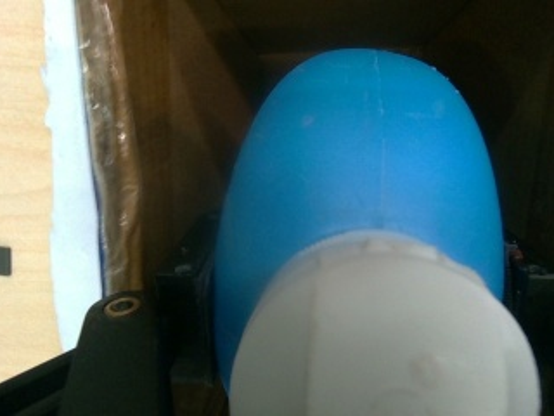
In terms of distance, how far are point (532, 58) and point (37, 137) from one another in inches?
10.66

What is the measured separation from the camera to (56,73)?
0.225m

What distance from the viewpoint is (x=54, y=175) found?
0.235 m

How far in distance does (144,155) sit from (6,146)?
0.223 meters

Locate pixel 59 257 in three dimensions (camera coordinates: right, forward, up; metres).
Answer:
(-0.133, 0.239, -0.030)

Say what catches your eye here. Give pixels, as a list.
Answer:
- white cap (383, 333)

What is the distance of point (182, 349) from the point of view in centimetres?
8.2

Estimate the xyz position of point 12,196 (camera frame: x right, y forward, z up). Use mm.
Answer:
(-174, 259, 7)

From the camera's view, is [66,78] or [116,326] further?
[66,78]

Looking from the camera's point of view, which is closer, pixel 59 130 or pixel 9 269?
pixel 59 130

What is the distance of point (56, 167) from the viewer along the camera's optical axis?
235 mm

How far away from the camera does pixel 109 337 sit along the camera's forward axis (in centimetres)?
6.7

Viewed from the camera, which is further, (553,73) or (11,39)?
(11,39)

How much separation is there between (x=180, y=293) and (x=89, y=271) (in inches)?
7.55

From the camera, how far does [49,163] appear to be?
0.827ft

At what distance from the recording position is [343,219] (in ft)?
0.236

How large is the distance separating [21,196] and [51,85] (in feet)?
0.262

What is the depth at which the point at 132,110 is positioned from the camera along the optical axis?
3.30 inches
